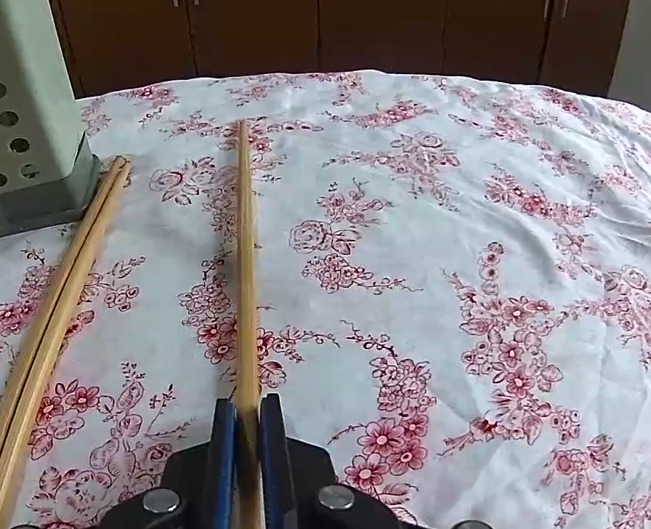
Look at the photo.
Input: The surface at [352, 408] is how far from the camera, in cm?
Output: 13.4 cm or so.
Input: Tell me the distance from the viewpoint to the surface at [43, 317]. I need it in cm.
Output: Around 14.3 cm.
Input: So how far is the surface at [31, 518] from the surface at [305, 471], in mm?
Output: 88 mm
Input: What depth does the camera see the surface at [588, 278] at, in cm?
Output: Looks like 18.3 cm.
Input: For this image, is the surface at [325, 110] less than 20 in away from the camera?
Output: Yes
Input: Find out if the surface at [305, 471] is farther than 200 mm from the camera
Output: No
